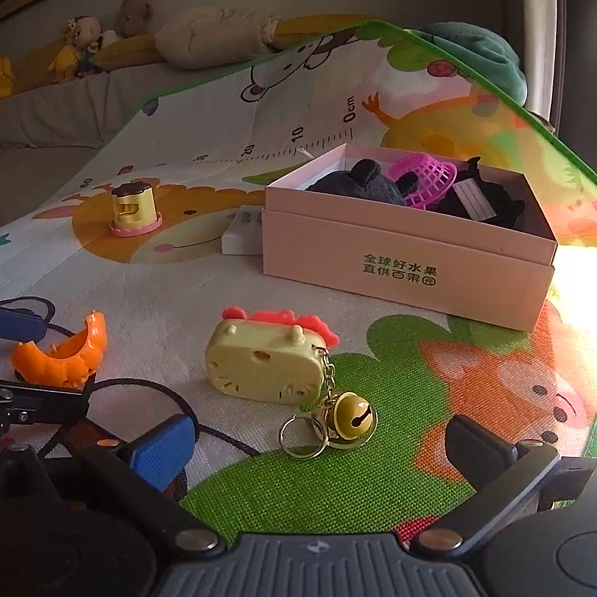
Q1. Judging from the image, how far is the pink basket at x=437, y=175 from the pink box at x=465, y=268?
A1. 14.4 centimetres

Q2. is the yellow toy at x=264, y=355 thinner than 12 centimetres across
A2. Yep

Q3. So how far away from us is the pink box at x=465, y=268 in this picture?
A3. 25.2 centimetres

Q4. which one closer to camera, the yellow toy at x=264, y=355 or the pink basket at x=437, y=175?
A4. The yellow toy

